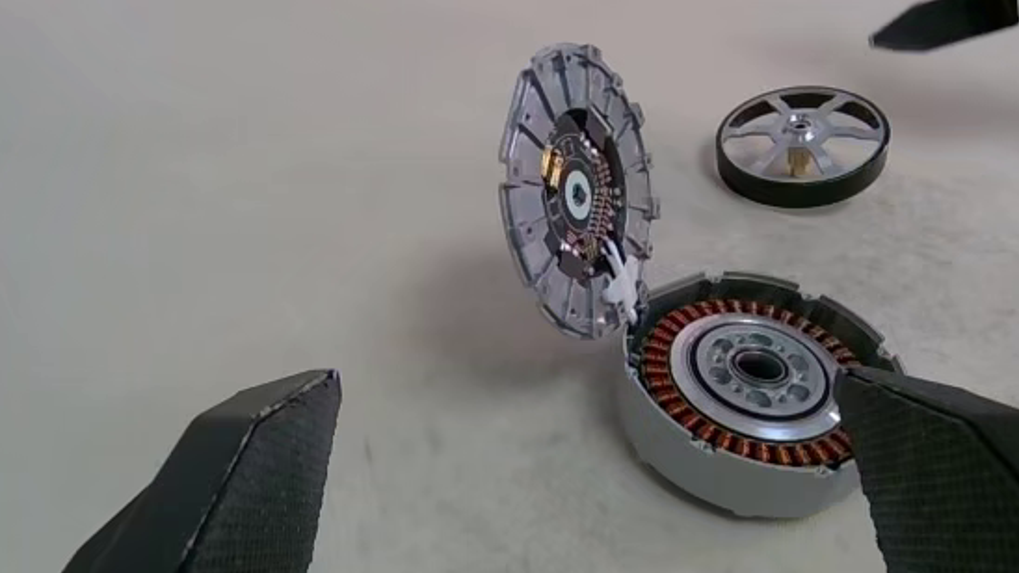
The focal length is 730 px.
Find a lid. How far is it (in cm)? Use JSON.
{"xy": [577, 201], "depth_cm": 18.6}
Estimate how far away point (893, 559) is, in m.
0.090
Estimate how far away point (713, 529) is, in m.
0.186
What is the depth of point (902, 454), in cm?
8.6
